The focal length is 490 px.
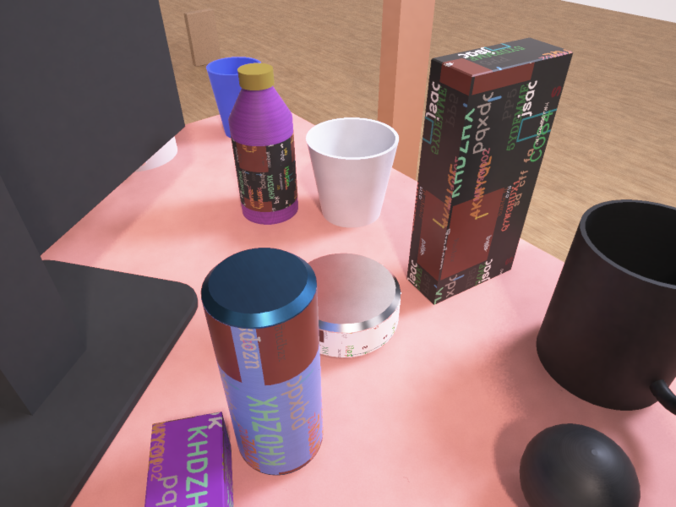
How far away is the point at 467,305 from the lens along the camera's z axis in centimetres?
39.9

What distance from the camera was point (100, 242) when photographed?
0.466 m

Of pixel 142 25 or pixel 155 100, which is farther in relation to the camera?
pixel 155 100

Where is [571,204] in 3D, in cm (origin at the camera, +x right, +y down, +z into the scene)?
(86.3, -18.0, 182.5)

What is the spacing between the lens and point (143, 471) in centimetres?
29.3

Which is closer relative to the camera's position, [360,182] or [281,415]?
[281,415]

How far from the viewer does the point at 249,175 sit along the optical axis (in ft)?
1.491

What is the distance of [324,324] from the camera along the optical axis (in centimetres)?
33.8

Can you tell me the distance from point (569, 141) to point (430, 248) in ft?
7.039

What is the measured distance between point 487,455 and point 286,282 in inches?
6.91

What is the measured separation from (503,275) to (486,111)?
0.170m

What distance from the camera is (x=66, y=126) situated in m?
0.338

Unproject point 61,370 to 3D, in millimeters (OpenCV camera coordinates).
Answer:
(-185, 78, 331)

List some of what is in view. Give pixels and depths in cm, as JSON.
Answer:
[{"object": "can", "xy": [268, 355], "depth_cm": 21.9}, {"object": "bottle", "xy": [264, 148], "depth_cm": 43.5}, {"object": "cup", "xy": [351, 178], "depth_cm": 43.7}]

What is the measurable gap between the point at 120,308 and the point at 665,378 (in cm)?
38.2

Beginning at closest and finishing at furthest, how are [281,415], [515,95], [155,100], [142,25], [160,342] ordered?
[281,415], [515,95], [160,342], [142,25], [155,100]

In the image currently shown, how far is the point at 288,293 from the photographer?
0.713 ft

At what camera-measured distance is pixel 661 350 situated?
0.936 ft
